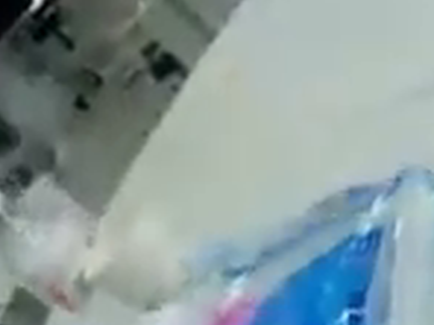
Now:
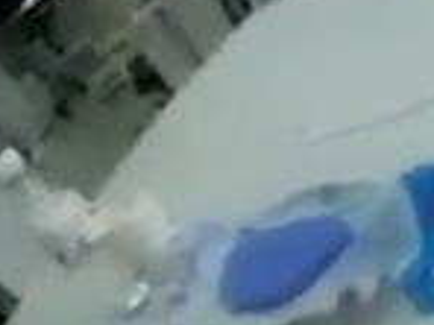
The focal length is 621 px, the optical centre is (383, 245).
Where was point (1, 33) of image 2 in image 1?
[10, 37]
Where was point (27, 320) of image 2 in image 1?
out of view
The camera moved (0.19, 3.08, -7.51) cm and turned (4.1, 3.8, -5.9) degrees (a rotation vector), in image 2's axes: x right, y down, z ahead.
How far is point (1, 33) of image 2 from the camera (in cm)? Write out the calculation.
Match in image 1: (10, 37)
Lens distortion: too large to triangulate
Estimated depth ≈ 437.7 cm
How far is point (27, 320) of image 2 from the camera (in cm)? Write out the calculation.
Match in image 1: out of view, so can't triangulate
Estimated depth ≈ 70.7 cm
